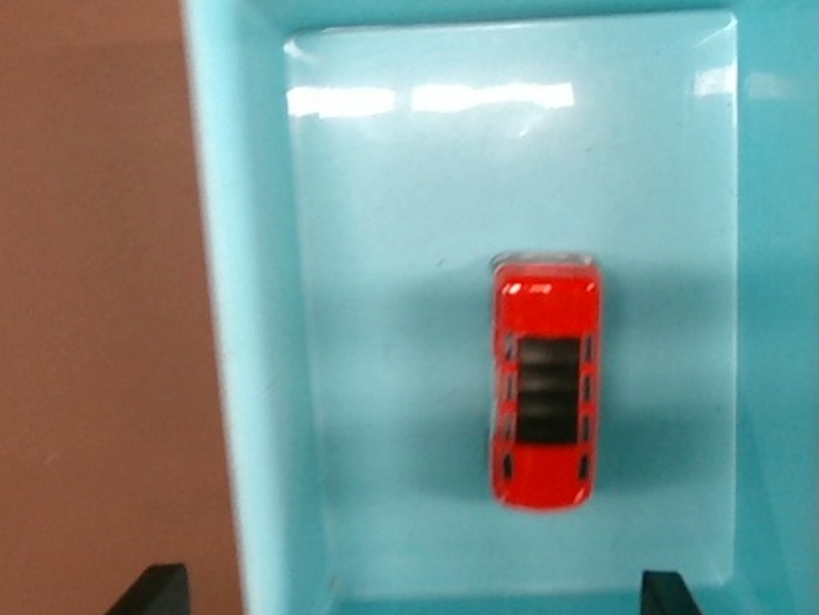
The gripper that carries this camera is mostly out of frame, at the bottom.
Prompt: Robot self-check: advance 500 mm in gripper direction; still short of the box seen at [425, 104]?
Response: No.

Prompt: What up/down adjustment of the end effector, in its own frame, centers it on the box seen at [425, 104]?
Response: Up by 136 mm.

